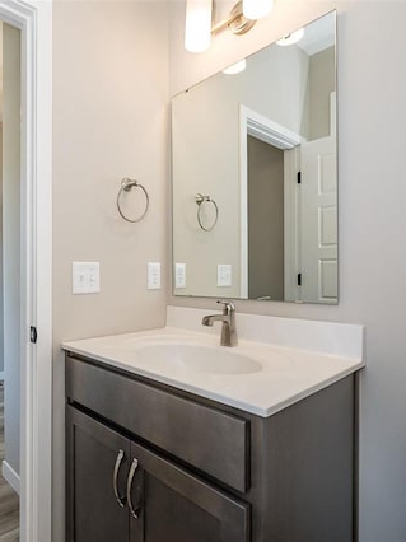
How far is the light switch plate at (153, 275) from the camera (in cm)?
164.8
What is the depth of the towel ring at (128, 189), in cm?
152.4
